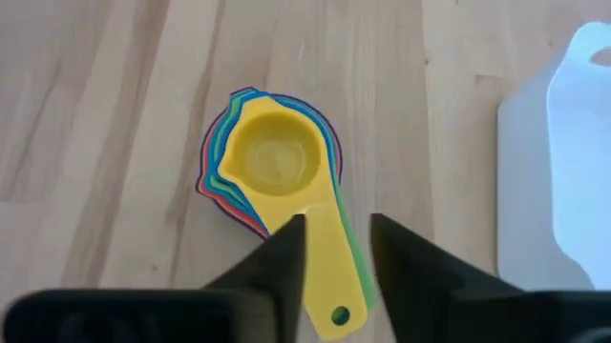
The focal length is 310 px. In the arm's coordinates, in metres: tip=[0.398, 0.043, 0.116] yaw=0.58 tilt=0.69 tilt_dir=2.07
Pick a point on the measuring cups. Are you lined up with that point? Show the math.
Measuring cups: at (272, 162)
Spot straight below the gripper: (321, 241)
Offset right in the image ≈ -0.026 m
Offset up in the image ≈ 0.044 m
Image right, in the arm's axes = (cos(yaw), sin(yaw)) = (cos(0.58), sin(0.58)) = (0.836, 0.548)
Image up, in the arm's axes = (-sin(yaw), cos(yaw)) = (-0.548, 0.836)
Move = offset right * image right + offset up * image up = -0.026 * (0.836, 0.548) + 0.044 * (-0.548, 0.836) = (-0.046, 0.023) m
Goal = tip + move = (0.398, 0.043) + (-0.046, 0.023) = (0.352, 0.066) m
Length of the move = sqrt((-0.046)^2 + 0.023^2) = 0.051 m
Lined up (within 0.02 m)? 0.051 >= 0.02, so no
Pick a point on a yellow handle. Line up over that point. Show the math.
Yellow handle: at (329, 277)
Spot straight below the gripper: (321, 241)
Offset right in the image ≈ 0.004 m
Offset up in the image ≈ -0.017 m
Image right, in the arm's axes = (cos(yaw), sin(yaw)) = (cos(0.58), sin(0.58)) = (0.836, 0.548)
Image up, in the arm's axes = (-sin(yaw), cos(yaw)) = (-0.548, 0.836)
Move = offset right * image right + offset up * image up = 0.004 * (0.836, 0.548) + (-0.017) * (-0.548, 0.836) = (0.013, -0.012) m
Goal = tip + move = (0.398, 0.043) + (0.013, -0.012) = (0.411, 0.031) m
Length of the move = sqrt(0.013^2 + (-0.012)^2) = 0.018 m
Lined up to begin with (within 0.02 m)? 0.018 < 0.02, so yes
